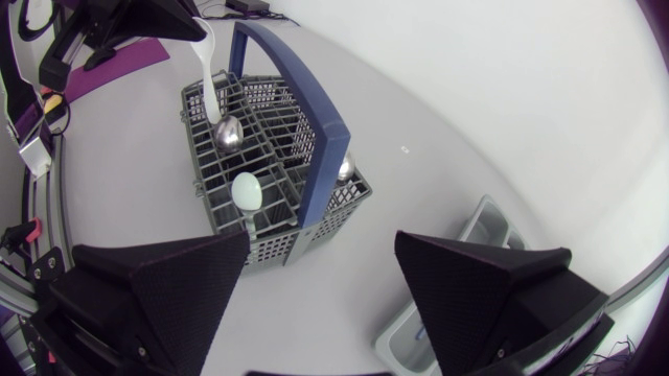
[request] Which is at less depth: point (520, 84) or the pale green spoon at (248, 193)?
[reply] The pale green spoon at (248, 193).
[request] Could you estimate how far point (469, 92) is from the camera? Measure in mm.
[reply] 562 millimeters.
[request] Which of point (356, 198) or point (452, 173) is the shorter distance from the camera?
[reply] Point (356, 198).
